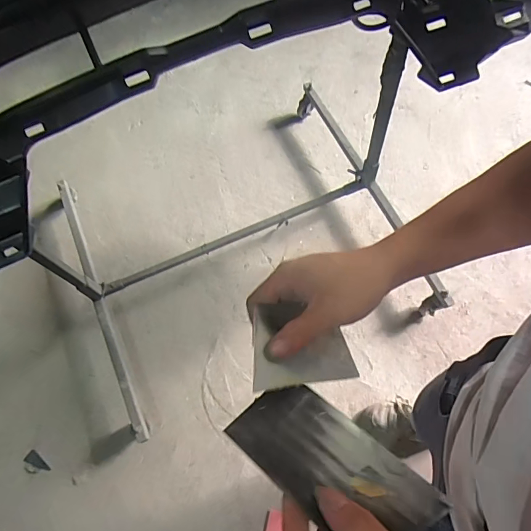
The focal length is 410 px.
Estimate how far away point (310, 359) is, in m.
0.35
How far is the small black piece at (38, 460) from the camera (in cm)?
129.5
